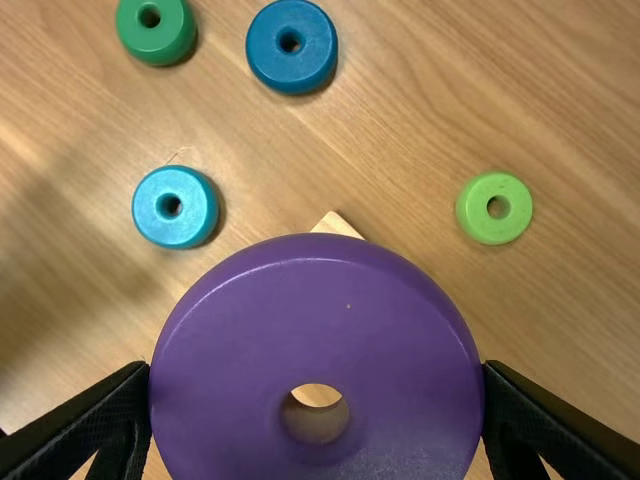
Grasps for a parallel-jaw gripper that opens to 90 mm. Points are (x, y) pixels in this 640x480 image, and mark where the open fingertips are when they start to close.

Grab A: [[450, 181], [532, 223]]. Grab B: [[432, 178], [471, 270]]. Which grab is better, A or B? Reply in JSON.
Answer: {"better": "A", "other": "slips"}

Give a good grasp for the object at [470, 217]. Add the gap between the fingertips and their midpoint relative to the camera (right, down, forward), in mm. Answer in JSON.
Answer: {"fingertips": [[481, 160], [496, 257]], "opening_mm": 73, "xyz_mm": [131, -24, 288]}

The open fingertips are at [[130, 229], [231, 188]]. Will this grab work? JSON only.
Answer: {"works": true}

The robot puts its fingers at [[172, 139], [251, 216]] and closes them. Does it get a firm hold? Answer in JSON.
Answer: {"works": false, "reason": "slips"}

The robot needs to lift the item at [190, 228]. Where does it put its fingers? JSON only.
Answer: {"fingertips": [[171, 262], [189, 154]]}

